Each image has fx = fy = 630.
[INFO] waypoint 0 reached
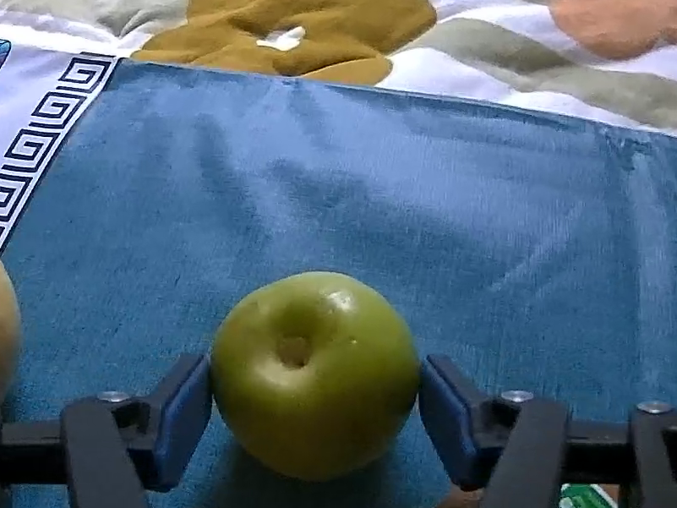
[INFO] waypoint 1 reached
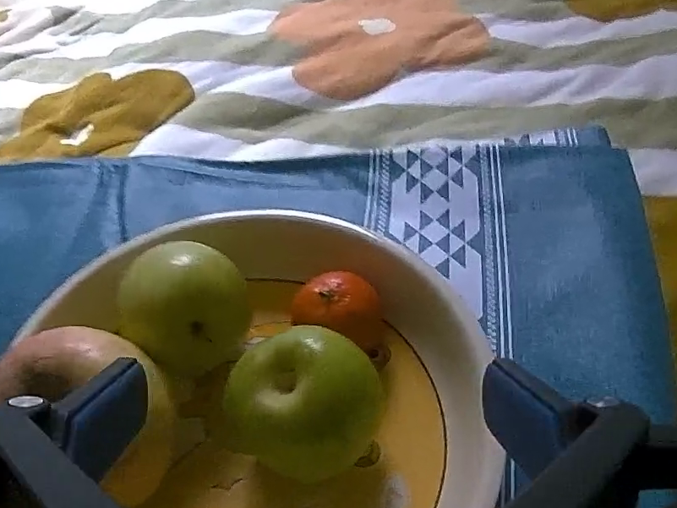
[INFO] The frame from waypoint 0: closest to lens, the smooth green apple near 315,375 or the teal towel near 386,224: the smooth green apple
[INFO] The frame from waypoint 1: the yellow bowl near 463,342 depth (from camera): 226 mm
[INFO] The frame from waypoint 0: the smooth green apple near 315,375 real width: 45 mm
